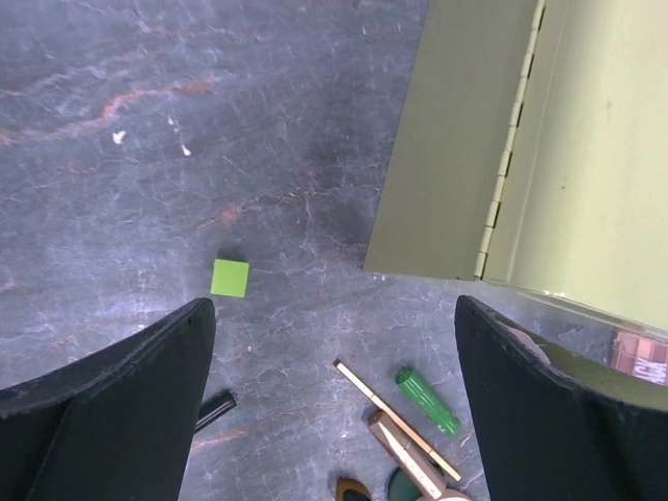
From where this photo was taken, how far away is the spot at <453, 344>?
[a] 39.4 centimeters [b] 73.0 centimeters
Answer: [a] 39.4 centimeters
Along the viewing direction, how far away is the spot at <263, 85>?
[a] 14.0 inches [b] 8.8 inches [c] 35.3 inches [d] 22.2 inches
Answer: [a] 14.0 inches
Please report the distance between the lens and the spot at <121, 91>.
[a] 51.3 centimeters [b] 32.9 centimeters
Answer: [b] 32.9 centimeters
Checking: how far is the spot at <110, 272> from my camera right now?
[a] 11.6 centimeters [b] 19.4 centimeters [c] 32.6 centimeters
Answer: [c] 32.6 centimeters
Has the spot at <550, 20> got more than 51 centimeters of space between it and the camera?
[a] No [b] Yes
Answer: [a] No
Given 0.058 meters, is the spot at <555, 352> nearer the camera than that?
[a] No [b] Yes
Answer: [a] No
